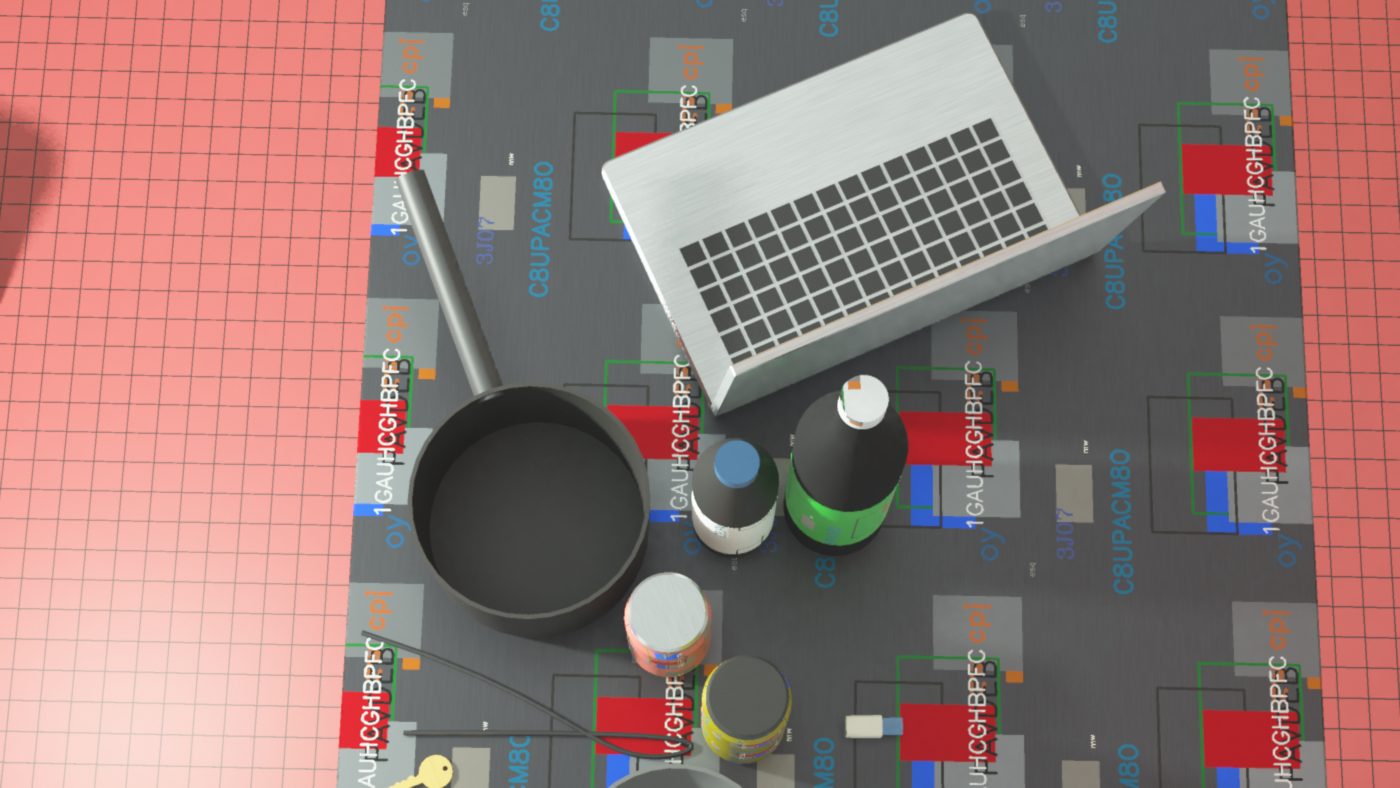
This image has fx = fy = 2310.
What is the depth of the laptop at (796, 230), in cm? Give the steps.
Real span ≈ 32.0 cm
Edge pixels: (656, 291), (1035, 128)
Apparent span = √((1035 − 656)² + (291 − 128)²) = 413 px
Depth = focal length × real span / apparent span = 2310 × 32.0 / 413 = 179.0 cm
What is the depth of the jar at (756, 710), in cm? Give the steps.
Real span ≈ 5.8 cm
Edge pixels: (702, 702), (788, 716)
Apparent span = √((788 − 702)² + (716 − 702)²) = 87 px
Depth = focal length × real span / apparent span = 2310 × 5.8 / 87 = 154.0 cm
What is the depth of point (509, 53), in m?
1.81
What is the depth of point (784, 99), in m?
1.79
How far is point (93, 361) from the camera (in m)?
2.65
